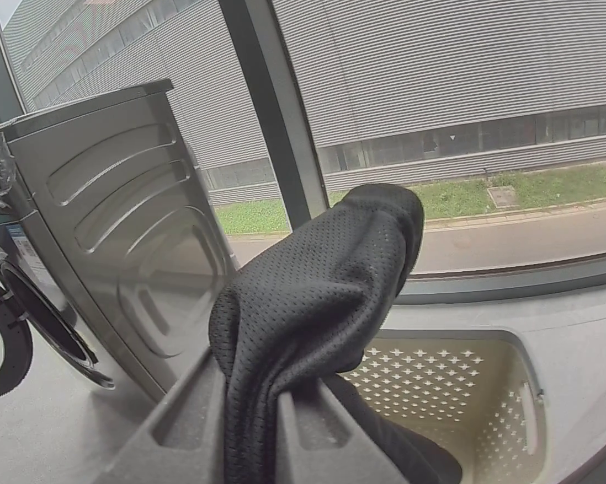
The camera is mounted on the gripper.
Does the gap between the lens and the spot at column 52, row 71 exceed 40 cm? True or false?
True.

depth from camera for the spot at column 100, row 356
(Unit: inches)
I'd say 16.6 in.

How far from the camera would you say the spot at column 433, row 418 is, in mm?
The camera is 610 mm from the spot at column 433, row 418.

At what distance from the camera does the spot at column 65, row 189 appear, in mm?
314 mm or so.

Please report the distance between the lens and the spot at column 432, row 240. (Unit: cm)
It's about 88.5 cm away.

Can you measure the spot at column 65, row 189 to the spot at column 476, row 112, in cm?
About 88.2 cm.

